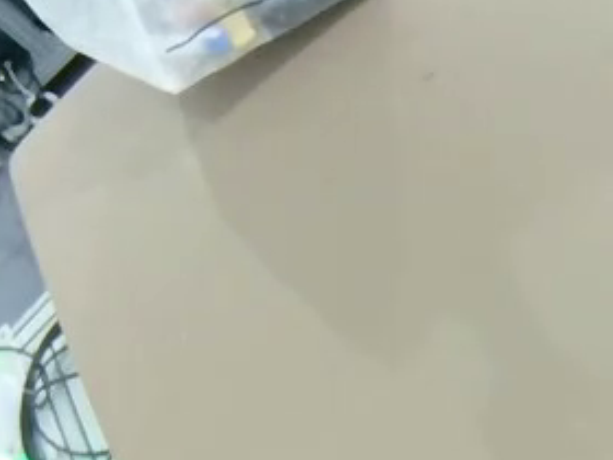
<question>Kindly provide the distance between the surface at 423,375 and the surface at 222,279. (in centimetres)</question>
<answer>21.0</answer>
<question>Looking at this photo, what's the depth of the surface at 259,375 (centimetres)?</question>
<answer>60.5</answer>
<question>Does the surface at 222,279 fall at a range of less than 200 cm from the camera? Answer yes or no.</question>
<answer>Yes</answer>
